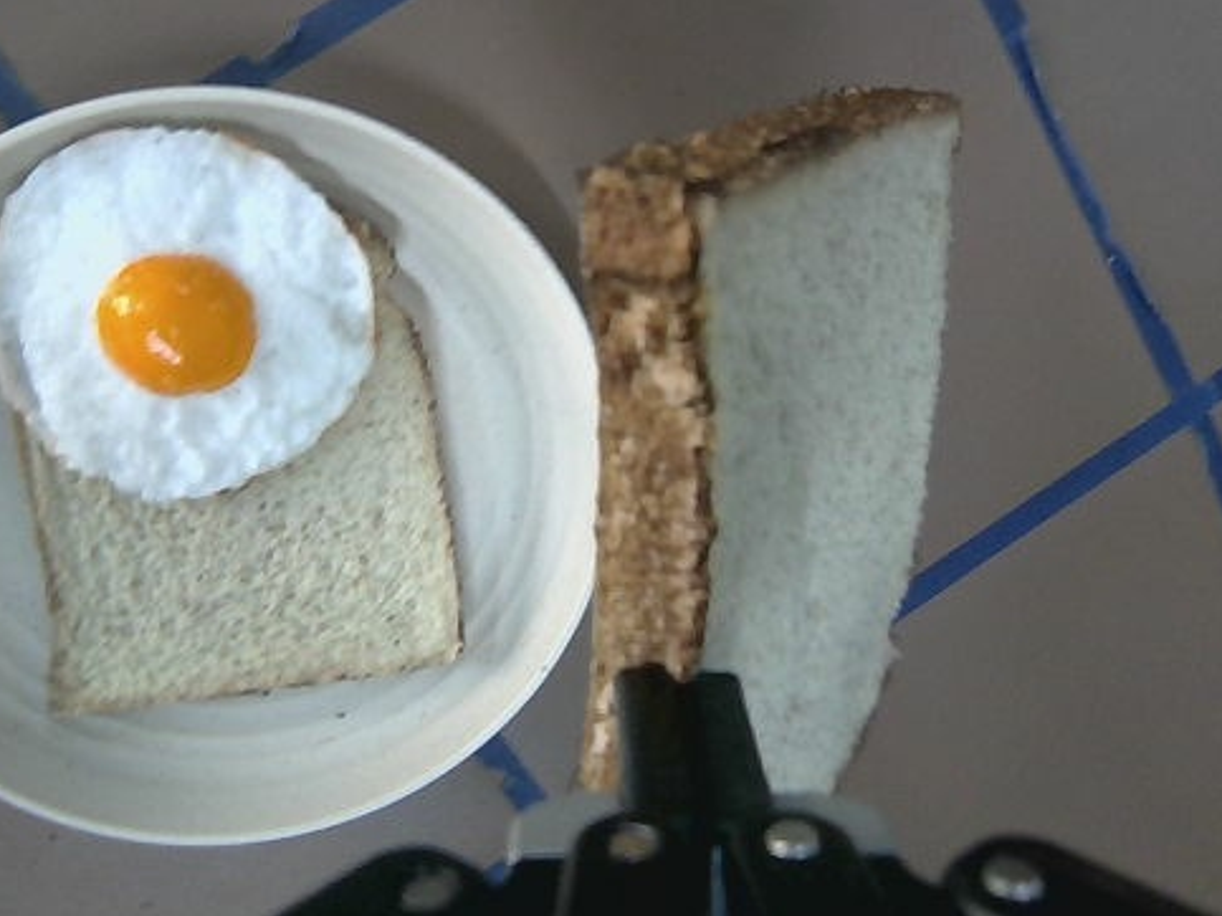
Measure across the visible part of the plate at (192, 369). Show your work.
True size ≈ 19.7 cm
Edges: (192, 87), (192, 841)
Size in the image = 841 − 87 = 754 px
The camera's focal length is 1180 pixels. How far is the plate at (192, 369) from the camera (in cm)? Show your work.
Depth = focal length × true size / size in the image = 1180 × 19.7 / 754 = 30.8 cm
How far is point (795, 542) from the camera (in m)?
0.168
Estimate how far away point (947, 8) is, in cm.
33.8
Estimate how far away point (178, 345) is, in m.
0.280
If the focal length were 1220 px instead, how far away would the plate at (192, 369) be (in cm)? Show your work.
Depth = focal length × true size / size in the image = 1220 × 19.7 / 754 = 31.9 cm
